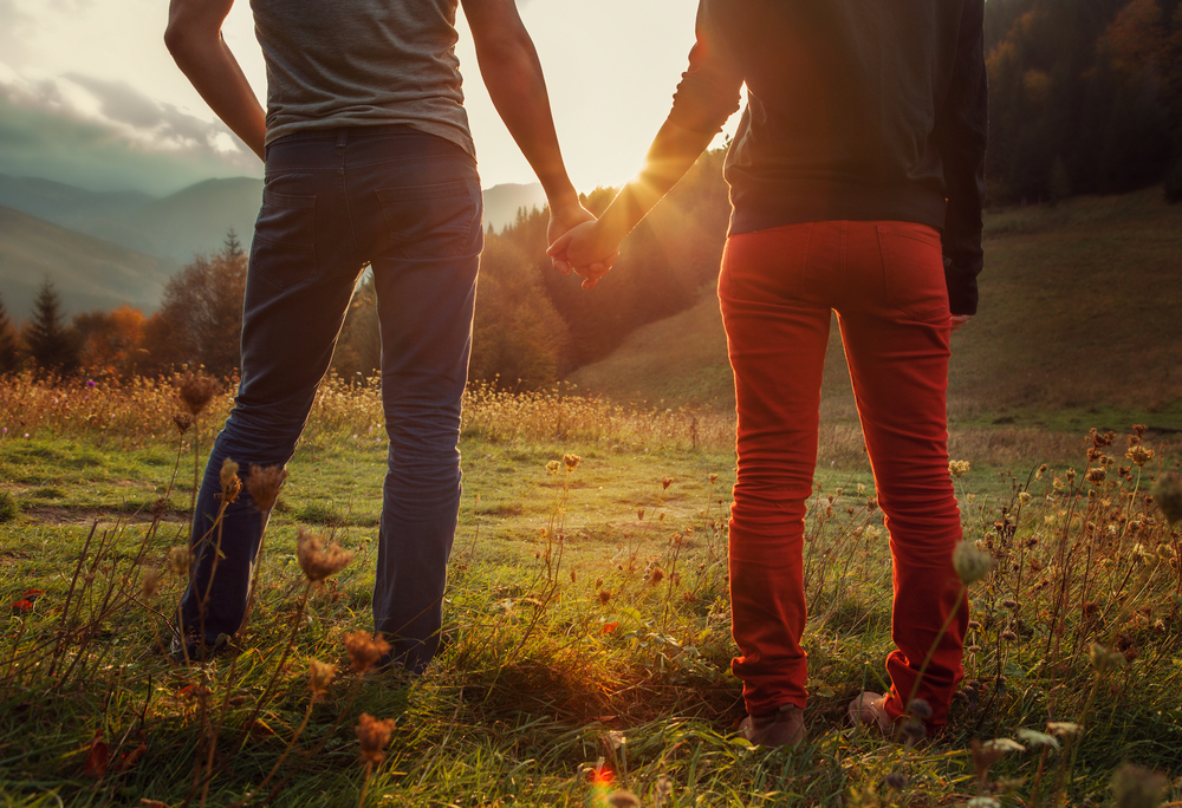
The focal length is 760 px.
the blue jeans at (294,349) z-depth ... 1.5 m.
physical length of the red skinny jeans at (893,427) ... 0.9 m.
the blue jeans at (294,349) width estimate ... 0.4 m.
